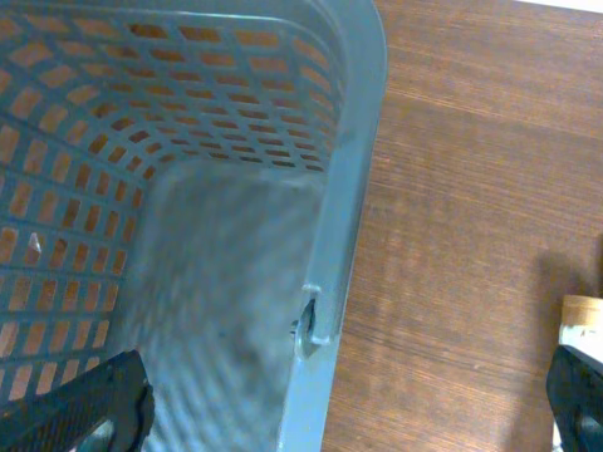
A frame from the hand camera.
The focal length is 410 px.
The lateral offset of the grey plastic shopping basket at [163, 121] from the gripper fingertips is 0.167 metres left.
The range from the camera to the grey plastic shopping basket is 0.362 metres.
